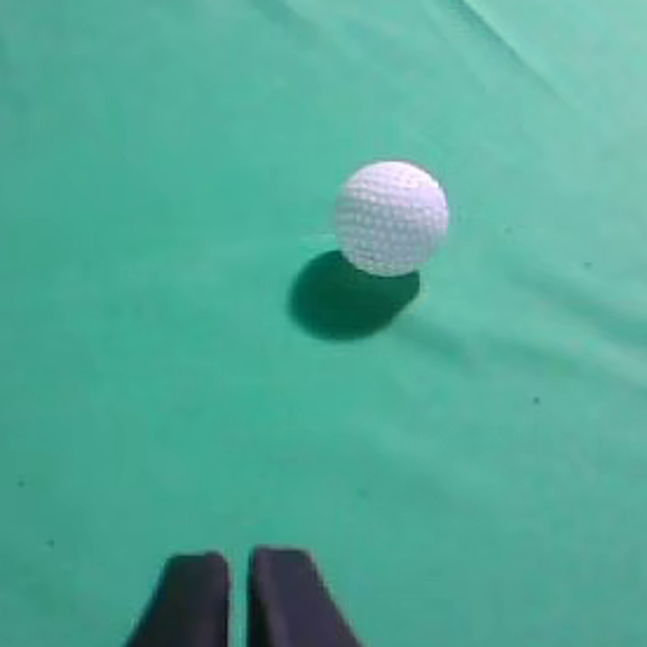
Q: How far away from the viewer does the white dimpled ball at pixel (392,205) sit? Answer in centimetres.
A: 38.1cm
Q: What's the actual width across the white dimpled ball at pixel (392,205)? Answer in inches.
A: 1.5in
